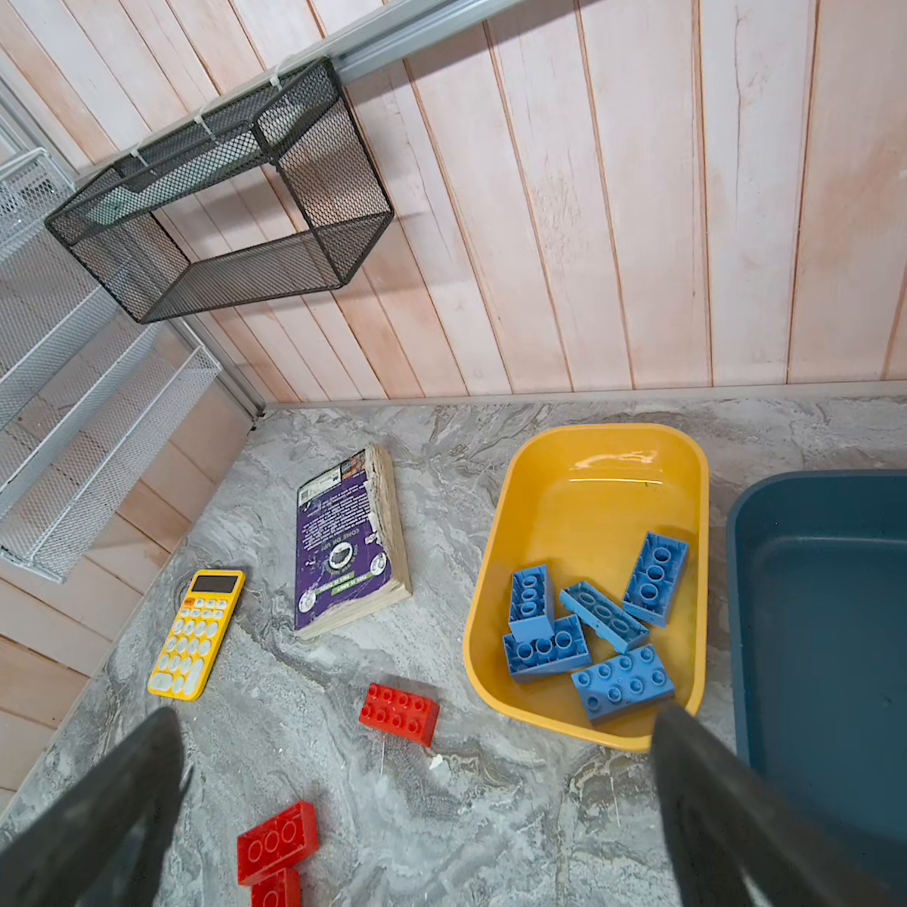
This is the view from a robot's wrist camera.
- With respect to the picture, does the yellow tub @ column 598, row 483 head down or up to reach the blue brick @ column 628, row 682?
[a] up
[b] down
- b
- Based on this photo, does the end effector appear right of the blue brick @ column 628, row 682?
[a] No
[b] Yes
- a
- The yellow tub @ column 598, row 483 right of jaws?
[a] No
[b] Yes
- b
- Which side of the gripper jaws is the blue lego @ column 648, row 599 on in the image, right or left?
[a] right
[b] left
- a
